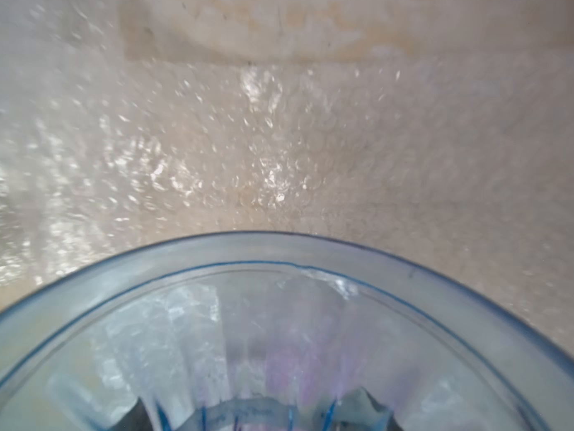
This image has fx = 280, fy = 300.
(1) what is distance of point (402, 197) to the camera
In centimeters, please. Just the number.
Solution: 16.4
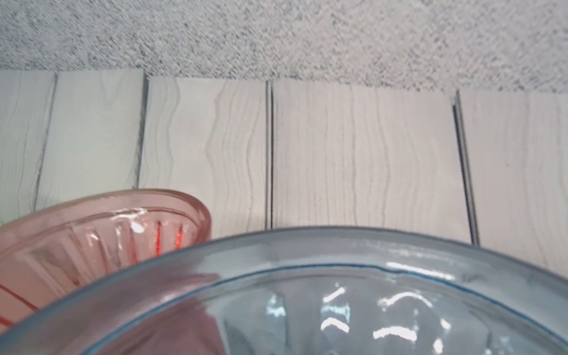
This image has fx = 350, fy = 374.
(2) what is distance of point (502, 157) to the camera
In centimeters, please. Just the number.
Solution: 19.3
